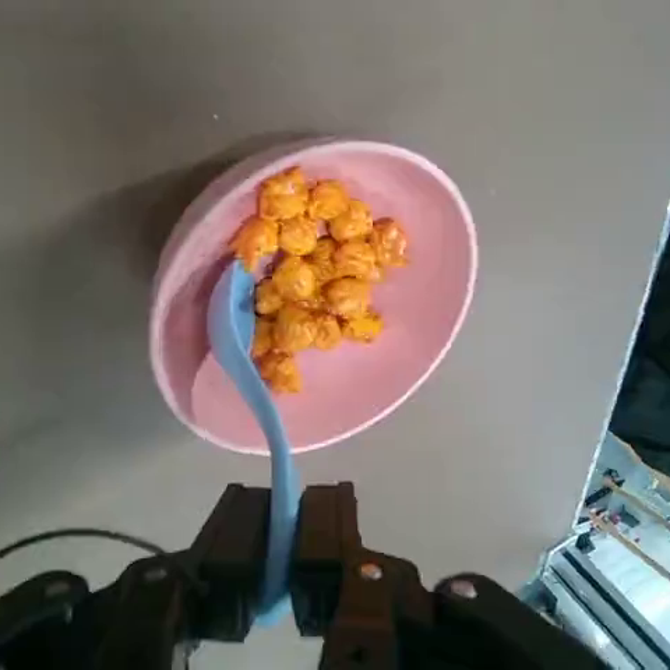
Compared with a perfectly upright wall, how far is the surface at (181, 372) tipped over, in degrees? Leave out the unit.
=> 23
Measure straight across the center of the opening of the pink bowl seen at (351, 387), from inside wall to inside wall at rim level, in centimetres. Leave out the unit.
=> 12.7
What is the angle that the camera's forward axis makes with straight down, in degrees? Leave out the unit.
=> 46
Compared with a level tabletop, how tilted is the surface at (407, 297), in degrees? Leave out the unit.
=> 61
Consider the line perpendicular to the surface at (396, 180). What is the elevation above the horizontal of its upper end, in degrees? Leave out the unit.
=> 19
